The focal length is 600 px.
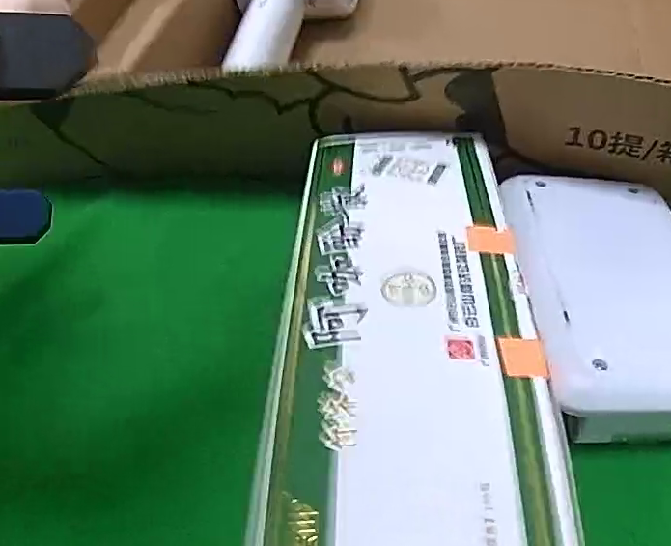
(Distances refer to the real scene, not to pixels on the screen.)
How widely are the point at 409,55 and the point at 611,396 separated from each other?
223mm

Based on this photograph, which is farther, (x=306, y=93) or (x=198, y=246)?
(x=198, y=246)

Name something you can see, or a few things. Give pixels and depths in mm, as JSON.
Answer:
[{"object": "long green-and-white box", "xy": [414, 400], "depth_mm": 120}, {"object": "cardboard box", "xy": [636, 139], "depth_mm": 171}]

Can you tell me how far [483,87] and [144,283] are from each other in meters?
0.14

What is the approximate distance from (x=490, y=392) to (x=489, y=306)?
2.6 centimetres

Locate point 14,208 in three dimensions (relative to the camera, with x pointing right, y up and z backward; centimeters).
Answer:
(-10.3, 2.5, -17.3)

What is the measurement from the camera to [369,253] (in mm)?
156

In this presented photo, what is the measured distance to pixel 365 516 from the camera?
0.10 m

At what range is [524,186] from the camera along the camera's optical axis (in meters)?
0.19

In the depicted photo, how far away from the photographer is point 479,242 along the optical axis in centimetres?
15.6

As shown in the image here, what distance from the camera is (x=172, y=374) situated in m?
0.19

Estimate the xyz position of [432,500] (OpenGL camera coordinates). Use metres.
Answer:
(0.018, -0.041, -0.103)

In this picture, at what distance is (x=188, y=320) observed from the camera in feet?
0.69

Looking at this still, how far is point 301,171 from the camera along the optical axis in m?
0.23

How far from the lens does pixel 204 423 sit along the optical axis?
17.8cm

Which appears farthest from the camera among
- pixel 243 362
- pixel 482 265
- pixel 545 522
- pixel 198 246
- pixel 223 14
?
pixel 223 14

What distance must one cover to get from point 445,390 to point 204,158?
0.15m

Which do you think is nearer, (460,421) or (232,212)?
(460,421)
